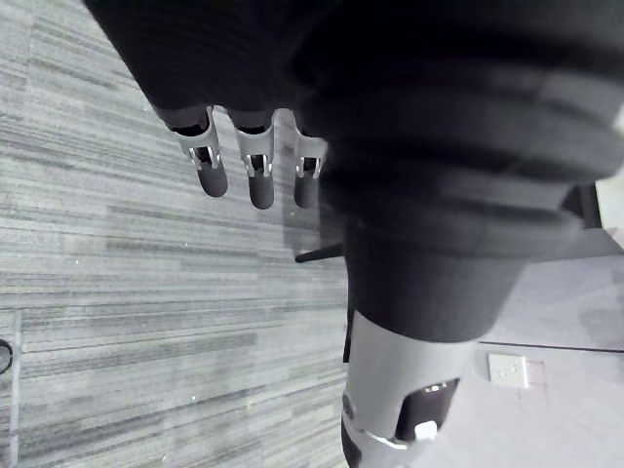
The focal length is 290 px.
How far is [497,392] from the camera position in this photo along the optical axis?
2.931 feet

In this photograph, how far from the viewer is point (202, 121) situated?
0.380ft

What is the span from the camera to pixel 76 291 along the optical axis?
529 mm

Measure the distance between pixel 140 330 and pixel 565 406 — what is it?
3.447 ft

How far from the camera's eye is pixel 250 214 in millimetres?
800

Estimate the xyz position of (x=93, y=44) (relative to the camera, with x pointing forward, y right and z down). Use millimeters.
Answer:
(598, -465, -408)

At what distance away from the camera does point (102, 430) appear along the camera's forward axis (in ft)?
1.734

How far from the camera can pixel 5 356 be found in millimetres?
453

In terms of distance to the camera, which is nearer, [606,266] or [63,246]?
[63,246]

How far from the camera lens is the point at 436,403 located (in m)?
0.066

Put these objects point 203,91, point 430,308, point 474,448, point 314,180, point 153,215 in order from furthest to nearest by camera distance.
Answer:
1. point 474,448
2. point 153,215
3. point 314,180
4. point 203,91
5. point 430,308

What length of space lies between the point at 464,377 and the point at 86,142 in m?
1.190

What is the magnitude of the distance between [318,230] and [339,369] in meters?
0.455

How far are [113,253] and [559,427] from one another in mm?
1157

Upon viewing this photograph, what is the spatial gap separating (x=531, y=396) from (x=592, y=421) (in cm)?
13.4

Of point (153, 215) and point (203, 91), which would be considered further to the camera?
point (153, 215)

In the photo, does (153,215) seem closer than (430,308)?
No

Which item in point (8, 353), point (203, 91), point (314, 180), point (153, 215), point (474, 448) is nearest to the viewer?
point (203, 91)

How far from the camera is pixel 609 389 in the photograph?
705mm

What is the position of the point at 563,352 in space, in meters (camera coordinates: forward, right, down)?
(0.781, 0.645, 0.289)

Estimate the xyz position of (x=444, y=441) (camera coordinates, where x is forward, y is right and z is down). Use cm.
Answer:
(100.5, 42.3, 67.4)

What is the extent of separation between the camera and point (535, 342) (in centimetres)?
83.0

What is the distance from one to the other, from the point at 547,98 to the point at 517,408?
42.95 inches
